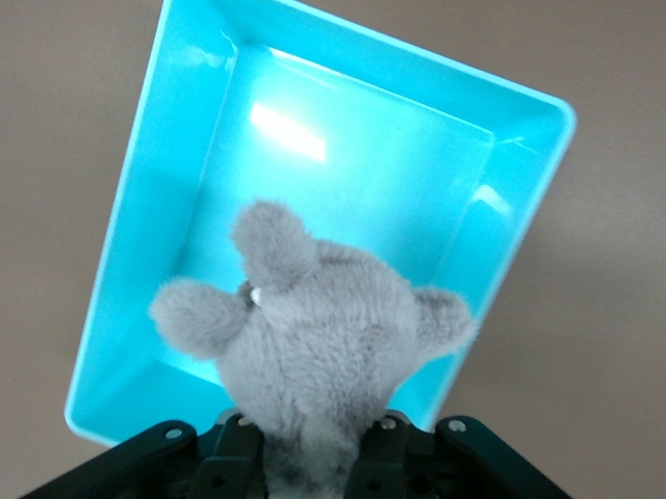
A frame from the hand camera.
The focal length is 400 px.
- What is the true 3D distance from the surface at (x=274, y=24) to the surface at (x=20, y=40) in meters?
- 0.231 m
- What is the true 3D distance from the surface at (x=332, y=295) to the surface at (x=284, y=419) in meters?
- 0.035 m
- What is the true 3D distance from the surface at (x=54, y=123) to the surface at (x=526, y=324) in meters?
- 0.446 m
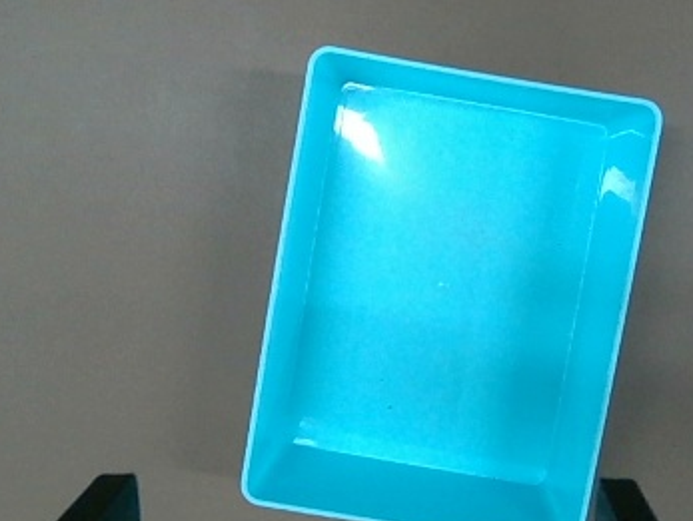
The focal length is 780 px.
- What is the true 3D distance from the surface at (x=574, y=416) to the surface at (x=524, y=34) in meters?
- 0.302 m
- What is the true 3D distance from the surface at (x=34, y=354) to the surface at (x=430, y=202) in meters?
- 0.348 m
- What is the true 3D distance from the surface at (x=442, y=168) to the surface at (x=414, y=20) in meters?
- 0.119 m
